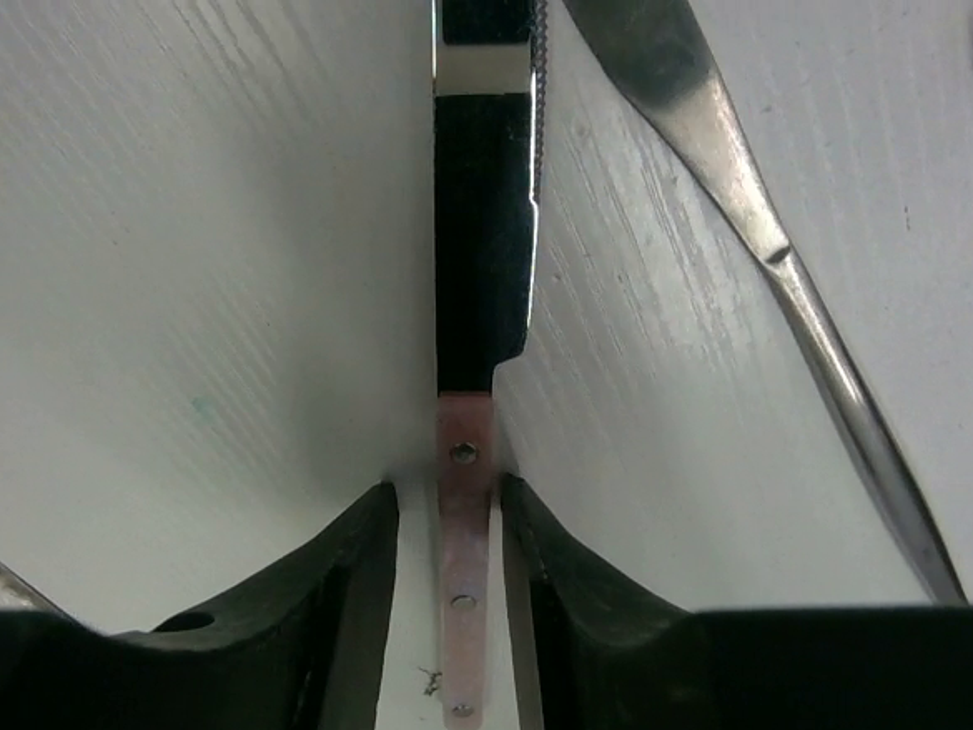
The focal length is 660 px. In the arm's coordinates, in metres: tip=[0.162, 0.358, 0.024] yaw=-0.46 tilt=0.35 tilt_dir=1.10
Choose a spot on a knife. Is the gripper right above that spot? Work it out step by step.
Knife: pixel (647, 42)
Spot straight below the gripper: (449, 488)
Offset right in the picture: about 0.033 m
Offset up in the picture: about 0.089 m
Picture right, in the arm's axes = (cos(yaw), sin(yaw)) = (cos(-0.46), sin(-0.46)) = (0.896, -0.444)
Picture up, in the arm's axes = (-sin(yaw), cos(yaw)) = (0.444, 0.896)
Move = offset right * picture right + offset up * picture up = 0.033 * (0.896, -0.444) + 0.089 * (0.444, 0.896) = (0.069, 0.065) m
Target = tip + move = (0.162, 0.358) + (0.069, 0.065) = (0.231, 0.423) m
Distance to move = sqrt(0.069^2 + 0.065^2) = 0.095 m
Lined up (within 0.02 m)? 0.095 >= 0.02, so no
